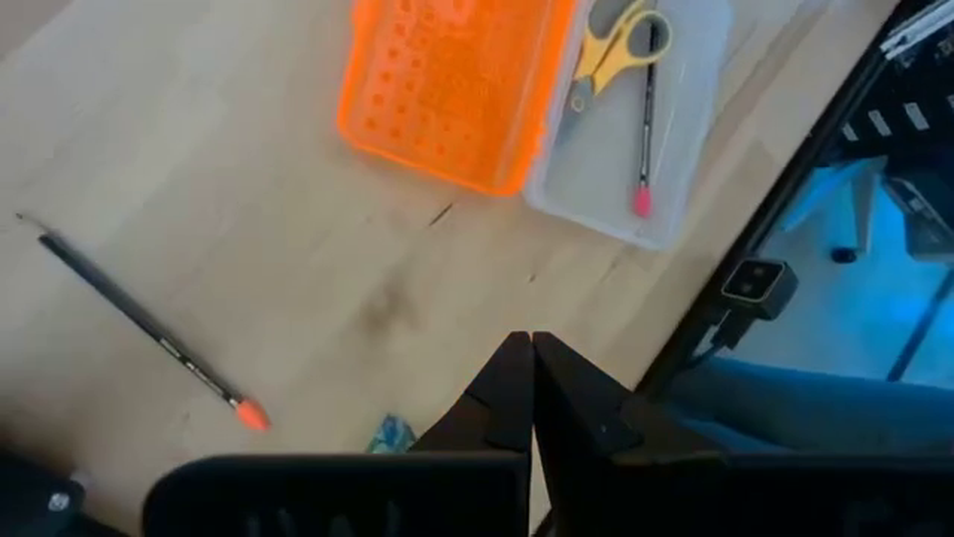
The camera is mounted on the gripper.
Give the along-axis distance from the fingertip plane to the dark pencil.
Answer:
17cm
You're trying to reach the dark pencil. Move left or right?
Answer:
left
